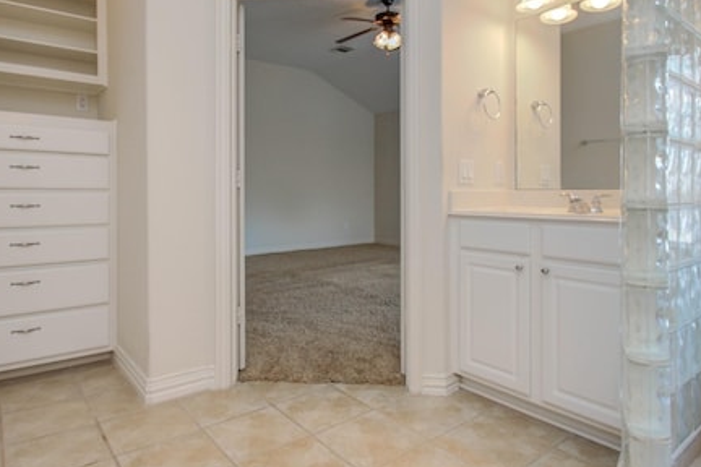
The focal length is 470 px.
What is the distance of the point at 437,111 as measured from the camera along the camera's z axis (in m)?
2.12

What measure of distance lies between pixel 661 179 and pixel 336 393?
1605 millimetres

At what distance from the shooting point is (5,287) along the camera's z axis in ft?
7.48

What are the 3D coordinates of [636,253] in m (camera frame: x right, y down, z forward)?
(0.76, 0.05, 1.26)

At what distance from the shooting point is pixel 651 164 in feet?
3.96

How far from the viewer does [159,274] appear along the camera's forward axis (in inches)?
83.6

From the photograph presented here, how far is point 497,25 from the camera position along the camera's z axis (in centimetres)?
242

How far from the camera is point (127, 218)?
237cm

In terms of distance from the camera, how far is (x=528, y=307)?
76.4 inches

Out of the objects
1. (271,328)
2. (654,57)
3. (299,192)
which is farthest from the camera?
(299,192)

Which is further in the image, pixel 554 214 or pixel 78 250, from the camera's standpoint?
pixel 78 250

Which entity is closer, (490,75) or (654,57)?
(654,57)

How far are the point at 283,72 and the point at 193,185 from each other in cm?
484

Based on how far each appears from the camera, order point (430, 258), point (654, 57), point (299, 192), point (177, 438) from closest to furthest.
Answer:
point (654, 57), point (177, 438), point (430, 258), point (299, 192)

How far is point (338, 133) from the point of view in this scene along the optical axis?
727 centimetres

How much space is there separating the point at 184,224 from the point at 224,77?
0.72 meters

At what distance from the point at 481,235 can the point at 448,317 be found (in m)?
0.42

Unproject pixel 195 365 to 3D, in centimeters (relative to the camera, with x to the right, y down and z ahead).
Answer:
(-73, 61, 225)

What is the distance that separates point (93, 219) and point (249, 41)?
12.1 ft

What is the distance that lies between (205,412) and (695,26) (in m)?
2.29

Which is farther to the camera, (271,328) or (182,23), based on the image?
(271,328)

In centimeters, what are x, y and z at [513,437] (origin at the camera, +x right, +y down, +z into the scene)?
(62, 77, 187)

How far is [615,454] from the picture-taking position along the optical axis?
69.0 inches
